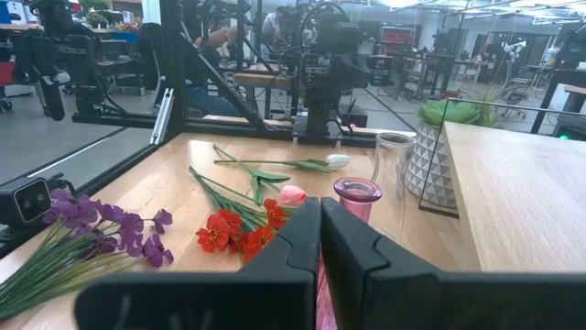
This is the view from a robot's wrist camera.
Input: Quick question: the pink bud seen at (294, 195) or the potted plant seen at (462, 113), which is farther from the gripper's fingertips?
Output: The potted plant
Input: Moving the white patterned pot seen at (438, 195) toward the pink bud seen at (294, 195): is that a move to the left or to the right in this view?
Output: Left
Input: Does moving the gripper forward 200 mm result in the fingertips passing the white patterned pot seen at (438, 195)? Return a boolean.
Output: False
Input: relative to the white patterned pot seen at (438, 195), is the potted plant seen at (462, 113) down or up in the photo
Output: Up
